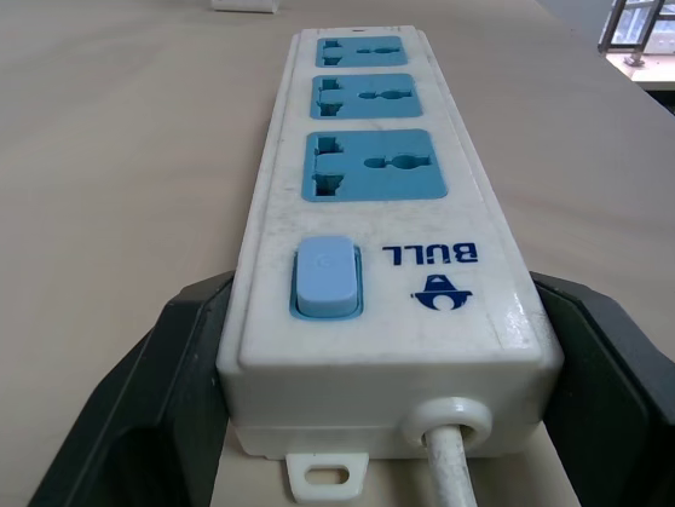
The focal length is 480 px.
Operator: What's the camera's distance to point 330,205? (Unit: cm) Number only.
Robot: 10.7
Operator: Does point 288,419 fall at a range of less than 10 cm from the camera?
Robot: yep
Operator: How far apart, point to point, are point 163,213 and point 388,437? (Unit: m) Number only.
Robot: 0.104
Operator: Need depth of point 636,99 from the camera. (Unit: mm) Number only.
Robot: 223
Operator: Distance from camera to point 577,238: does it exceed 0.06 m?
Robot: yep
